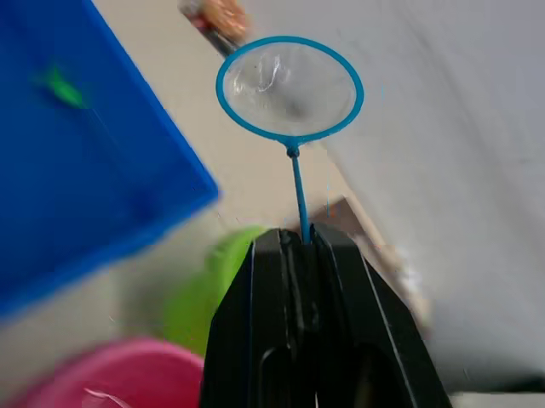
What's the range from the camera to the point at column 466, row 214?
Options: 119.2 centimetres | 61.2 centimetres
61.2 centimetres
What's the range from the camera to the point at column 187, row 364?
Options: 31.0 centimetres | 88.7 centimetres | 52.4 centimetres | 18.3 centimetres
18.3 centimetres
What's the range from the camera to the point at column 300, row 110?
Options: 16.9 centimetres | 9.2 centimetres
16.9 centimetres
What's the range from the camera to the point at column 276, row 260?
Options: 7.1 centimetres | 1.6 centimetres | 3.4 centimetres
7.1 centimetres
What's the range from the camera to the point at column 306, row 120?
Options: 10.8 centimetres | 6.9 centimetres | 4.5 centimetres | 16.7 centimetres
16.7 centimetres
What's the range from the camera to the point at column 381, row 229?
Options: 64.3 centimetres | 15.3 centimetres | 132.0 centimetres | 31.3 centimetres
64.3 centimetres
